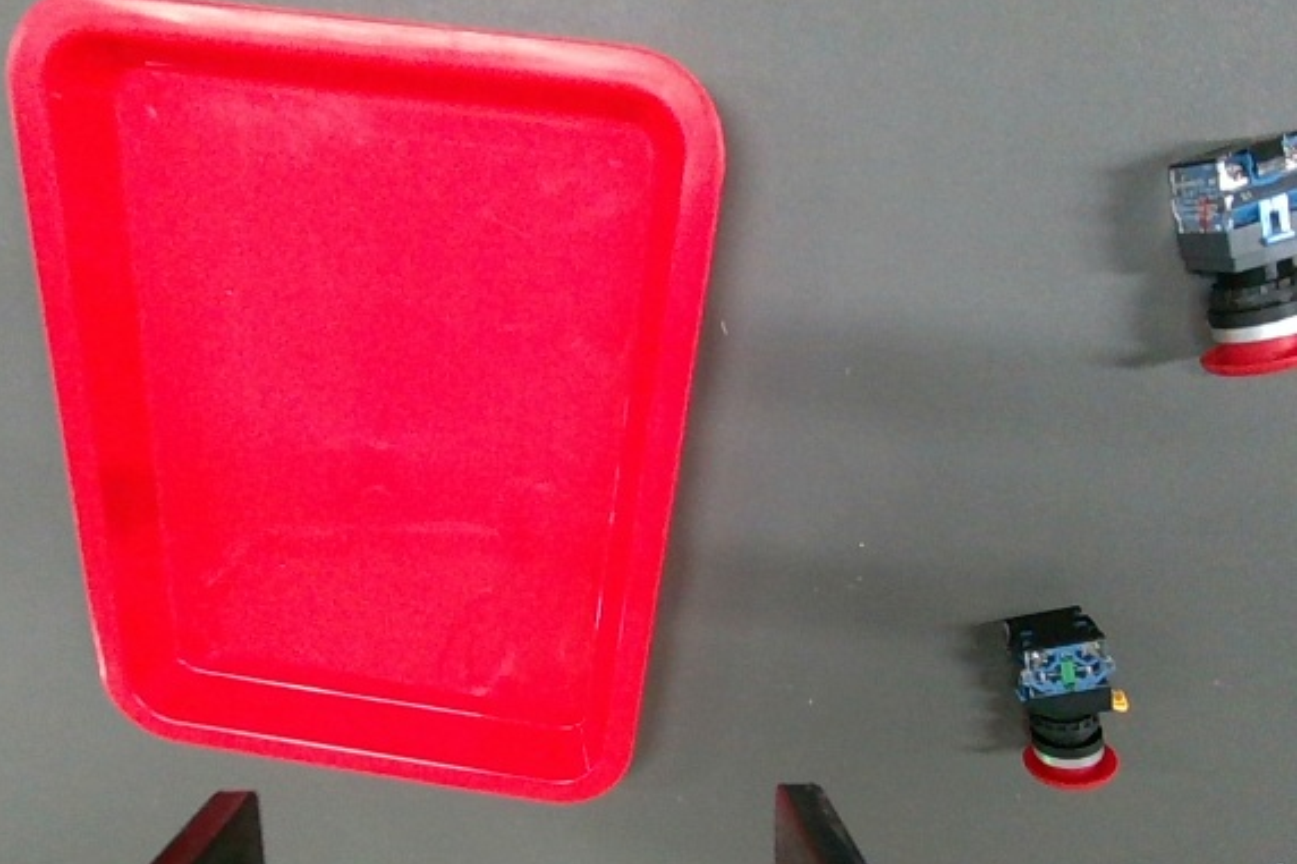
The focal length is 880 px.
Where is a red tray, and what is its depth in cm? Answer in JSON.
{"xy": [373, 275], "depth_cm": 36.3}
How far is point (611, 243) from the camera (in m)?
0.347
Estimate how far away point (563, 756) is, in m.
0.438
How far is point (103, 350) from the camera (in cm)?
37.2
